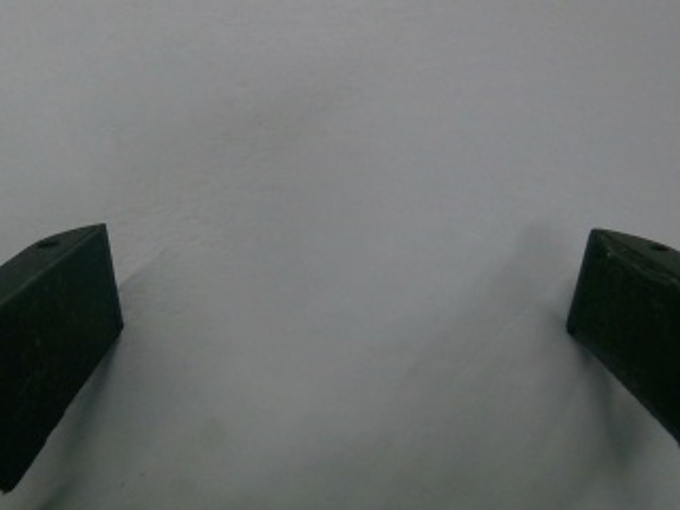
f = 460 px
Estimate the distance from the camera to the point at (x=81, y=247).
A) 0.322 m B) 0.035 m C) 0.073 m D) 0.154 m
C
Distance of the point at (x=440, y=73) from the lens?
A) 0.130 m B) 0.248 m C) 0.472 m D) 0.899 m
A
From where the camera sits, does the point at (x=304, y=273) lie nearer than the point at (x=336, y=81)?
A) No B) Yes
B
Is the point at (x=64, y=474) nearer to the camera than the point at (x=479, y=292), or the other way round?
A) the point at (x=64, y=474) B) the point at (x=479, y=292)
A
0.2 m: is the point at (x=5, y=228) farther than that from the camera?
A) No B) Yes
A
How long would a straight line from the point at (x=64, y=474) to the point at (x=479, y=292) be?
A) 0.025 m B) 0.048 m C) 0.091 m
C
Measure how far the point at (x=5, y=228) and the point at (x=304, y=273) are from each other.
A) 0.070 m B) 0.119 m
A
